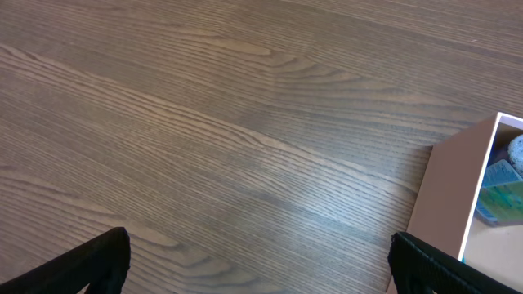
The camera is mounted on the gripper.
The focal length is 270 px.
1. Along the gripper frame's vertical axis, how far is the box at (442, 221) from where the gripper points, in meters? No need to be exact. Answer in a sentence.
The up/down move of the end effector in its own frame that lines it up with the box at (442, 221) is 0.09m down.
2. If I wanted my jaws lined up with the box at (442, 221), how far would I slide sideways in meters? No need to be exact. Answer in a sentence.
The side offset from the fingertips to the box at (442, 221) works out to 0.16m to the right.
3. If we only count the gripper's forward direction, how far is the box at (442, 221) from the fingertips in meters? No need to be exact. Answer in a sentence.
The gripper's remaining advance to be level with the box at (442, 221) is 0.11m.
